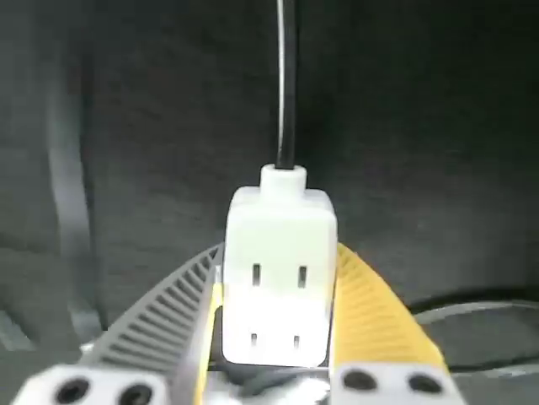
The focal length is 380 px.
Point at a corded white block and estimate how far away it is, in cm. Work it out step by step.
Position in the image: (281, 224)
Edge pixels: (272, 363), (286, 171)
Apparent size = √((286 − 272)² + (363 − 171)²) = 193 px
Actual size ≈ 5.9 cm
Depth = focal length × actual size / apparent size = 380 × 5.9 / 193 = 11.6 cm
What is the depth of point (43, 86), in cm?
14.6
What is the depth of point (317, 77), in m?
0.130
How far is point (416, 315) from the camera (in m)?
0.159
